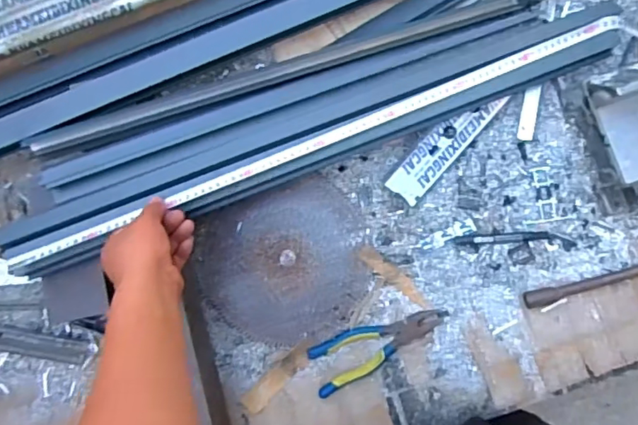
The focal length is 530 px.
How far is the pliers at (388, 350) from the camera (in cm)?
73.9
